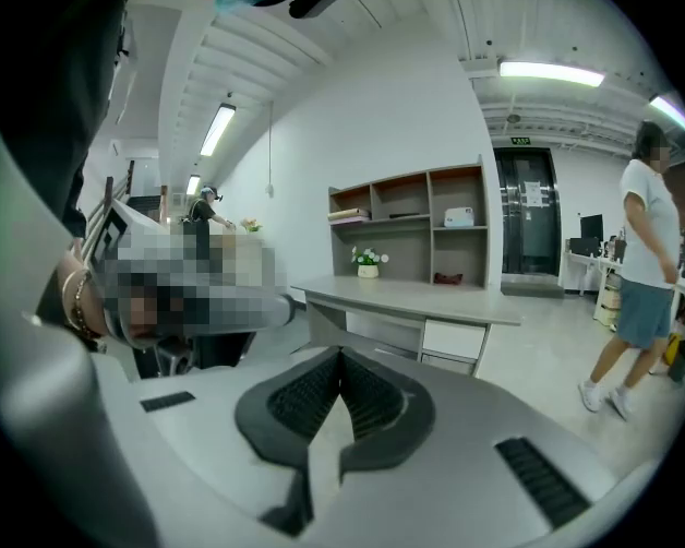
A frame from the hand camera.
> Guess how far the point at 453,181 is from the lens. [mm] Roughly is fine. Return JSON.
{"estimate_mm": 686}
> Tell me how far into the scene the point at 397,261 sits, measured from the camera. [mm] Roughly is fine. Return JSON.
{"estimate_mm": 967}
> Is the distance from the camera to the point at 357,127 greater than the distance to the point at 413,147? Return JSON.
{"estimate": true}
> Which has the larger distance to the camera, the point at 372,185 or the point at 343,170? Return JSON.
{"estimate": "point at 343,170"}
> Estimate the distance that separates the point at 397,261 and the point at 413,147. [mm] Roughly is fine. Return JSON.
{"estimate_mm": 696}
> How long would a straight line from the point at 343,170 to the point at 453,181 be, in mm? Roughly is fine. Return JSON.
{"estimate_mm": 750}
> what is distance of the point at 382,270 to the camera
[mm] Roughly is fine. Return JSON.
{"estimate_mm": 1040}
